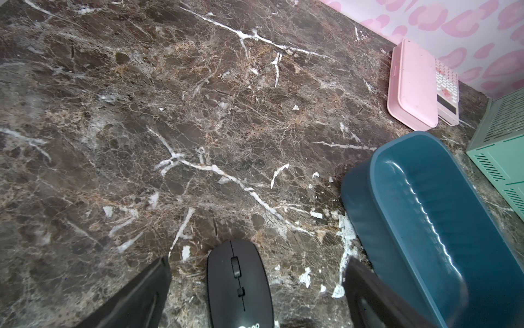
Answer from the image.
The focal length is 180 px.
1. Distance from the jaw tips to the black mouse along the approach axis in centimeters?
Around 3.4 cm to go.
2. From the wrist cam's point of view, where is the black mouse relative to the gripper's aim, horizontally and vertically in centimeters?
Shift 1.5 cm left and 8.3 cm down.
